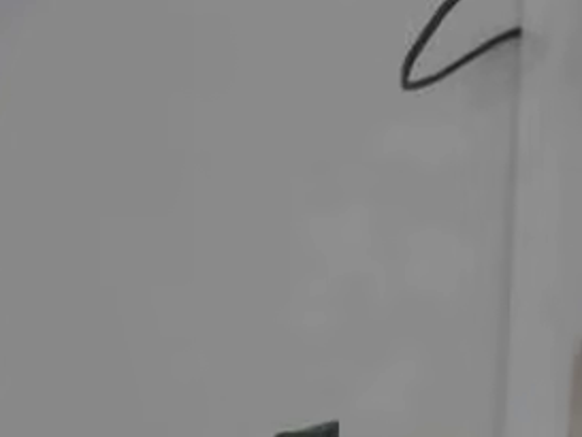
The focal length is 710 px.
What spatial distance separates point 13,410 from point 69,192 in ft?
0.586

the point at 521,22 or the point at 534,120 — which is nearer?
the point at 534,120

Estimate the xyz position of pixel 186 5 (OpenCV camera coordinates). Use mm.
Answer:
(-84, -181, 651)

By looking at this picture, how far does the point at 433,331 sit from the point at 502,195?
0.130 meters

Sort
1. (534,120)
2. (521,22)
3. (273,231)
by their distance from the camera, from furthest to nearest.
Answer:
(273,231) → (521,22) → (534,120)

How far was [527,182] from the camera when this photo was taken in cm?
50.6

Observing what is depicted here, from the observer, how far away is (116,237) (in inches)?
24.38

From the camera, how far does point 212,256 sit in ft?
2.005

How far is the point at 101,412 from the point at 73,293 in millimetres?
99

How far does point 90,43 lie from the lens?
65.0 centimetres

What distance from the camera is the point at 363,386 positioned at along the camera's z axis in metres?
0.583

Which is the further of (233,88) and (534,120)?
(233,88)

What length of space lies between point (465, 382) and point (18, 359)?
36.2 cm

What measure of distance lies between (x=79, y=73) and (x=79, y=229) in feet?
0.430

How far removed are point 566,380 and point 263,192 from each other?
311 millimetres

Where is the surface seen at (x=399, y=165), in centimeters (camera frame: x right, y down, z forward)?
(9.6, -4.6, 61.4)

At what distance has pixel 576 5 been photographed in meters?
0.420

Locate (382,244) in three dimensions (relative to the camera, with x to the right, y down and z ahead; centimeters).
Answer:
(8.0, 2.2, 60.3)

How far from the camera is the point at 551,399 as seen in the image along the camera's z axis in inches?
16.56

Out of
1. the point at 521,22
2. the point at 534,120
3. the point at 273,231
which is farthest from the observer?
the point at 273,231

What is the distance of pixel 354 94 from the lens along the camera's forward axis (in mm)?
628

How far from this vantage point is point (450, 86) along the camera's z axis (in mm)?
622
